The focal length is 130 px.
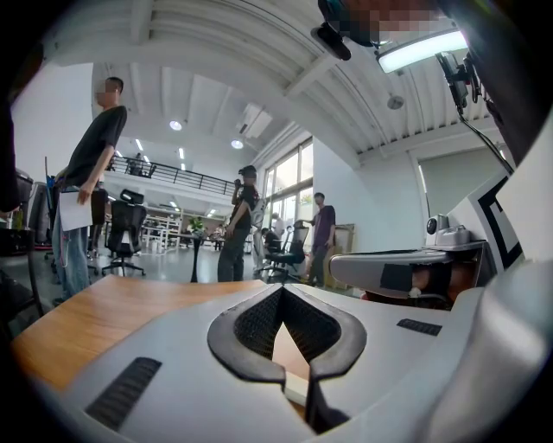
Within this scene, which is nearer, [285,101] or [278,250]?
[285,101]

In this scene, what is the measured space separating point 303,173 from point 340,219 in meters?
2.310

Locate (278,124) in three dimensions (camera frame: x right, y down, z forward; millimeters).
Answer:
(-19, -3696, 4347)

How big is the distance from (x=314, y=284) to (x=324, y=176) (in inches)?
97.87

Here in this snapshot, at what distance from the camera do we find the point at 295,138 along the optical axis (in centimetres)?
428.3

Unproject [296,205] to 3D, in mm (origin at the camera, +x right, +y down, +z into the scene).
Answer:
(577, -498, 4230)

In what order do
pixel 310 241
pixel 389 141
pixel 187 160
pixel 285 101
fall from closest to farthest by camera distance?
1. pixel 285 101
2. pixel 389 141
3. pixel 310 241
4. pixel 187 160

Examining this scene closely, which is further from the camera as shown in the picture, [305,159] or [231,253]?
[305,159]

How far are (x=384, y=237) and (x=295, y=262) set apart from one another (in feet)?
5.300

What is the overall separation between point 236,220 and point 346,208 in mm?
2191

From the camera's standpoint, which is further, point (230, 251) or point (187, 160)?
point (187, 160)

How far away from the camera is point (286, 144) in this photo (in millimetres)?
4582

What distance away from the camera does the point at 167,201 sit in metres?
5.163

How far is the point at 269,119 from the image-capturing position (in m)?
4.061

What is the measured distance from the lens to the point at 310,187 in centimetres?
386.7

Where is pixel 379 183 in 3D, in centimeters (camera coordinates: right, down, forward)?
(185.8, -68.2, 202.7)

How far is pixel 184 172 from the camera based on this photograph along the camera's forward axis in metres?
5.229

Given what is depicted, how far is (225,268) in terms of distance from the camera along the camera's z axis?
1.337 metres

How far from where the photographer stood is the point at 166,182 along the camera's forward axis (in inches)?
176.27

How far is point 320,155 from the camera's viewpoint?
328.9cm

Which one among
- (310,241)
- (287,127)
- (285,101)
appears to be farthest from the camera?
(287,127)

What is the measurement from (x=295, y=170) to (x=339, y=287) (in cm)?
399.1

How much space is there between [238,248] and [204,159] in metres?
6.061
